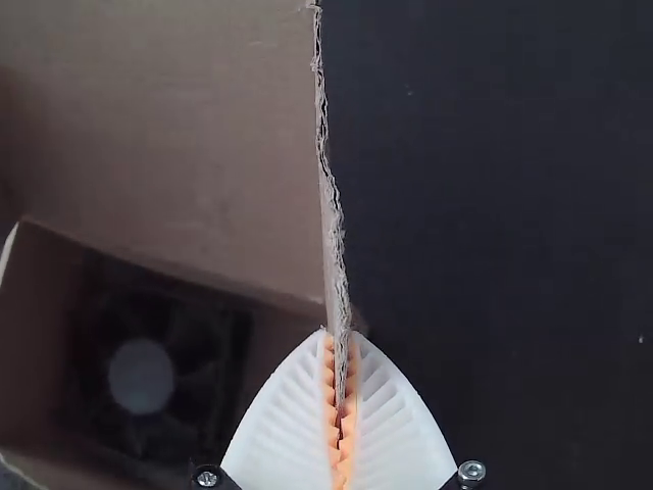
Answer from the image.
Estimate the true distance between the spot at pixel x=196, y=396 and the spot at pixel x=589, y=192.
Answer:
approx. 9.6 inches
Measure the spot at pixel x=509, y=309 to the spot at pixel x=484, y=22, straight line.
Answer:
approx. 7.5 inches
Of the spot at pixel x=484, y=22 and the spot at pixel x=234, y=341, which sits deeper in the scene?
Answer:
the spot at pixel x=484, y=22
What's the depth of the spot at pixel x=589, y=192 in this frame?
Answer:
approx. 11.5 inches
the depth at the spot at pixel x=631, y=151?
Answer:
approx. 11.6 inches
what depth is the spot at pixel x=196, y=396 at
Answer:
approx. 10.8 inches
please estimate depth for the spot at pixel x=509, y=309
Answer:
approx. 11.2 inches
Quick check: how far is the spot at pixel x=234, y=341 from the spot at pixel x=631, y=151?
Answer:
approx. 10.1 inches
